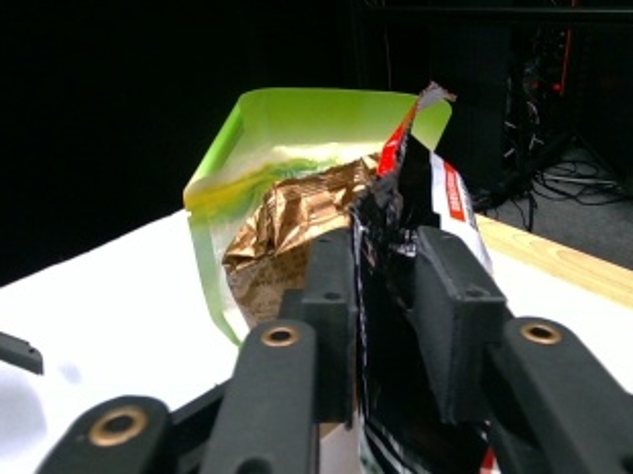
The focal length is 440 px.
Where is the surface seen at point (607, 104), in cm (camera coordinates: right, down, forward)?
(104.4, -47.5, 150.8)

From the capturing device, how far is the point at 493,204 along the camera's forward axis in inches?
63.85

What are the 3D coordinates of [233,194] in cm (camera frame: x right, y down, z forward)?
(-4.3, -2.2, 23.5)

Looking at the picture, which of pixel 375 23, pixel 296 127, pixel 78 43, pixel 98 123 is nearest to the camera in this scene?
pixel 296 127

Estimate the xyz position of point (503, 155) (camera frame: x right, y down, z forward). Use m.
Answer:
(0.670, -0.291, 1.536)

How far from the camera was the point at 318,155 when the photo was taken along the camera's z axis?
248mm

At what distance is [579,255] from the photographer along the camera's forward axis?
16.03 inches

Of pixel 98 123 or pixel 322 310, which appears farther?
pixel 98 123

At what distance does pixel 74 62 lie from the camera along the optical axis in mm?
1030

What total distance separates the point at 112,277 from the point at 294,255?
351mm

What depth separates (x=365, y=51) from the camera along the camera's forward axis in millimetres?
1344

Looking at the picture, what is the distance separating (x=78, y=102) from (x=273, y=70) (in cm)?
56.2

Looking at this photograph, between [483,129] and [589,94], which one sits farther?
[589,94]

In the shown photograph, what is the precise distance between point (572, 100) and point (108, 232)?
1.796 m

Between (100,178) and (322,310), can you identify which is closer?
(322,310)

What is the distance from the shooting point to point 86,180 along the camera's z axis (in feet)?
3.711

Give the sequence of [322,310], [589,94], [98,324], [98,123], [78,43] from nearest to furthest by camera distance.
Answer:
1. [322,310]
2. [98,324]
3. [78,43]
4. [98,123]
5. [589,94]

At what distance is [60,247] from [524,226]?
4.646 feet

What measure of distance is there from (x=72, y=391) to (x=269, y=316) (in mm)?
246

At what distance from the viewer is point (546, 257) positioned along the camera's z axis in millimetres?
412

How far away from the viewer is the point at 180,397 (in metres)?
0.329

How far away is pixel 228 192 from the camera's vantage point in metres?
0.233

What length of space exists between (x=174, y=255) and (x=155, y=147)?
82.0cm
